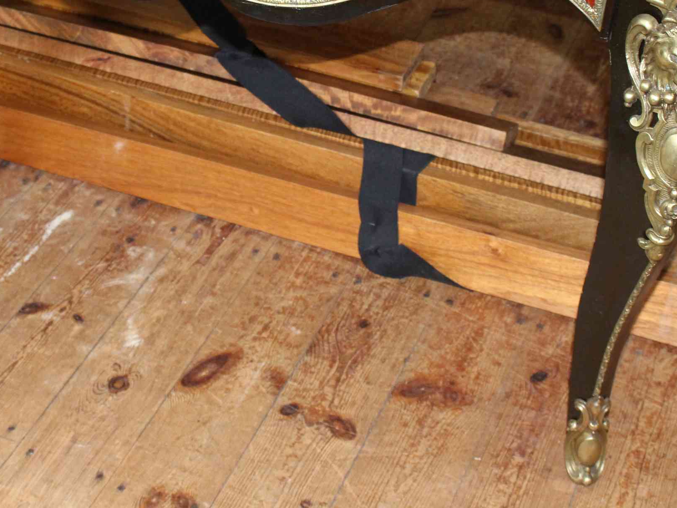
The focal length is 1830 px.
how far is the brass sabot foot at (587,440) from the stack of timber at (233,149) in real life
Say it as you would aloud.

Two feet.

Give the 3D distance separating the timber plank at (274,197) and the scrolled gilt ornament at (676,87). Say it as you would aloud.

Two feet.

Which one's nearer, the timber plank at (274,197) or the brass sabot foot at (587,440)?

The brass sabot foot.

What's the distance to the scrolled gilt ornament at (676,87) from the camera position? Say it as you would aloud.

Five feet.

